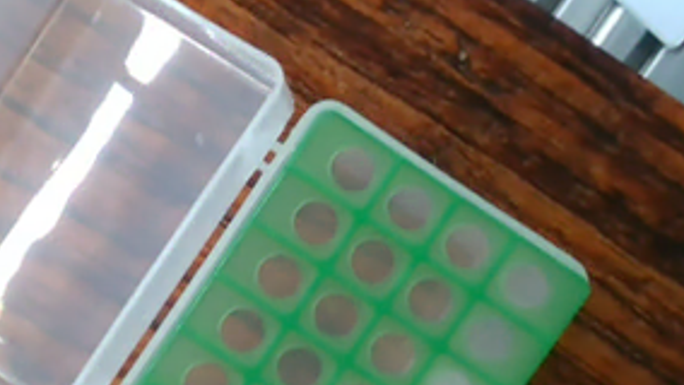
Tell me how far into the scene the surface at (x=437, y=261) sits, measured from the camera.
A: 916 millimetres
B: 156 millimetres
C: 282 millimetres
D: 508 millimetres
C
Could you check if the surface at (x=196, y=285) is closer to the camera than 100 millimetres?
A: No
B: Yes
A
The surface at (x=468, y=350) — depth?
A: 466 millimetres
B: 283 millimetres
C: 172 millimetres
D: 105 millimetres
B
